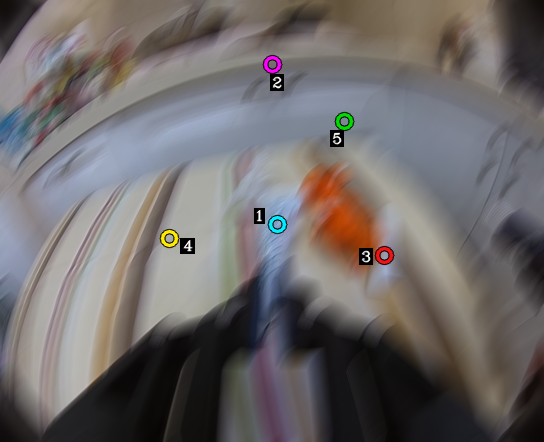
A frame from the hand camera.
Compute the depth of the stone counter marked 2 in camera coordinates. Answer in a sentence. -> The camera depth at the stone counter marked 2 is 36.7 centimetres.
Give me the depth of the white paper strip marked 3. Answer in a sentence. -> The depth of the white paper strip marked 3 is 17.5 centimetres.
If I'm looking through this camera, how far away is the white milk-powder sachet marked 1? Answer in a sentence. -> The camera sees the white milk-powder sachet marked 1 at a depth of 14.6 centimetres.
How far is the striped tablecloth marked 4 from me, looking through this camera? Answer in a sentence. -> Relative to the camera, the striped tablecloth marked 4 sits at a depth of 24.5 centimetres.
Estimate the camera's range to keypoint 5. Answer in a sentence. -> From where the picture was taken, keypoint 5 is about 52.6 centimetres away.
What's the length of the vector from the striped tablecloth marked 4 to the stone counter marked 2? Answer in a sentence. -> The striped tablecloth marked 4 and the stone counter marked 2 sit about 40.3 centimetres from each other.
